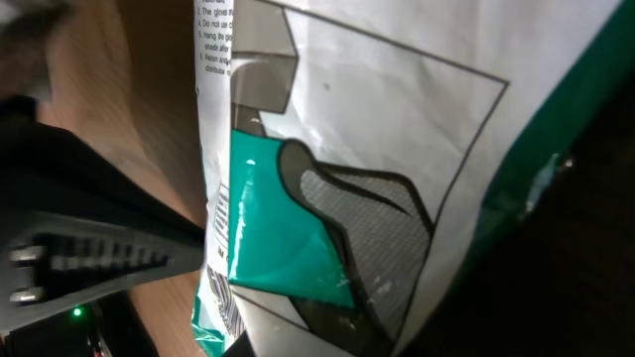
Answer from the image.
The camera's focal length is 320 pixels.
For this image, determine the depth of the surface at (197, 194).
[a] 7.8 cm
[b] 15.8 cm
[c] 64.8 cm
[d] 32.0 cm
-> [b] 15.8 cm
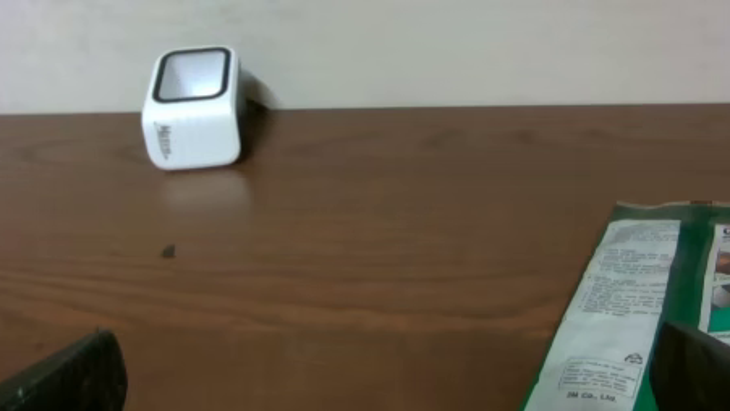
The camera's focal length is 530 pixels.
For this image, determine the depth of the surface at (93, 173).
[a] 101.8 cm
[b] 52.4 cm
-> [b] 52.4 cm
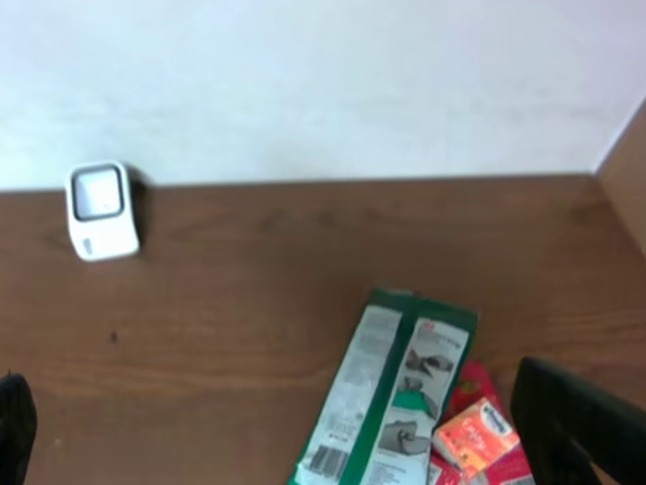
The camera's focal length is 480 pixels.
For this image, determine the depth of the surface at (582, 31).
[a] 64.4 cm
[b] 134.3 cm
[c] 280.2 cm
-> [a] 64.4 cm
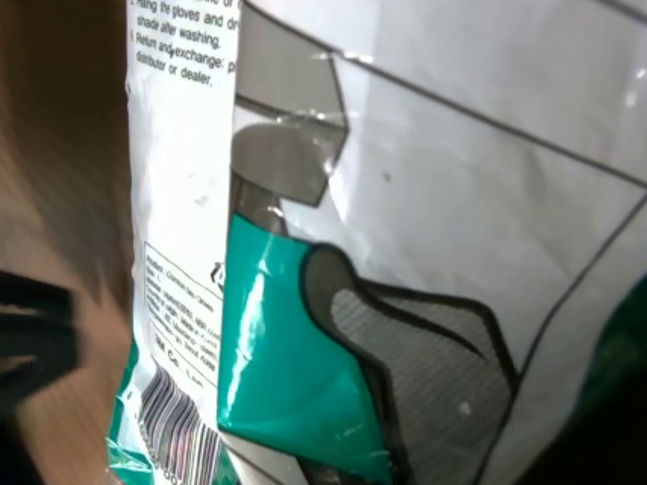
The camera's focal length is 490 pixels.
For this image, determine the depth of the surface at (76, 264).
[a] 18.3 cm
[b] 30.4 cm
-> [a] 18.3 cm
